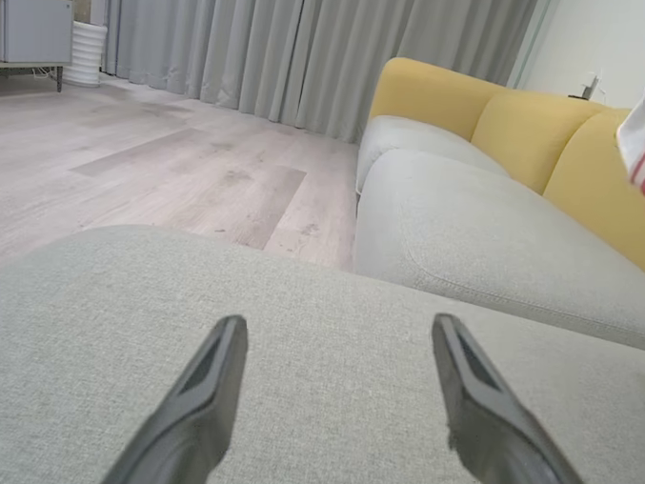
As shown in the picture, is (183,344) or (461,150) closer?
(183,344)

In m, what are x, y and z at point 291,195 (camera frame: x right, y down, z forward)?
(-0.129, -0.191, 2.006)

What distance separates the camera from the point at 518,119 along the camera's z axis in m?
2.087

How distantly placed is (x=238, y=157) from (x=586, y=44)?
5.996ft

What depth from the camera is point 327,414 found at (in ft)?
0.869

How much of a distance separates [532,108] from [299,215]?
1.086 m

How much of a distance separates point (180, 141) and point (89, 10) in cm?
127.7

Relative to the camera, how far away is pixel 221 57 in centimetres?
364.1

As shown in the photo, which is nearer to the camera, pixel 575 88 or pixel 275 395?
pixel 275 395

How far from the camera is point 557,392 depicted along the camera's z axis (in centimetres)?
33.9

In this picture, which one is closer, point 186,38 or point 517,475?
point 517,475

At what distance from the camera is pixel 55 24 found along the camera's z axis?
249.2 centimetres

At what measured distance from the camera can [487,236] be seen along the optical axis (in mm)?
782

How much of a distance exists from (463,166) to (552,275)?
2.809 feet

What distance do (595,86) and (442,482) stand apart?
7.922 ft

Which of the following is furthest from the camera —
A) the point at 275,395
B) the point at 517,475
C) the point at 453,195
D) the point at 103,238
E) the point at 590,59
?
the point at 590,59

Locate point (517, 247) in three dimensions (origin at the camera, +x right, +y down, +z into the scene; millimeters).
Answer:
(325, 9, 765)

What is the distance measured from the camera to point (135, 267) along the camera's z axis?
396 millimetres

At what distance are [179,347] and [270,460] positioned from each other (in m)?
0.107

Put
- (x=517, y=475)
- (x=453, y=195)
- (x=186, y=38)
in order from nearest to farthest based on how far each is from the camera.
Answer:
(x=517, y=475) < (x=453, y=195) < (x=186, y=38)

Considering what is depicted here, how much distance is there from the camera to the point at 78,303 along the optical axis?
12.99 inches

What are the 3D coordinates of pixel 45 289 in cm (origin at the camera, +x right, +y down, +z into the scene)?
(-20.3, 3.5, 34.3)

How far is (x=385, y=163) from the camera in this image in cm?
143.4
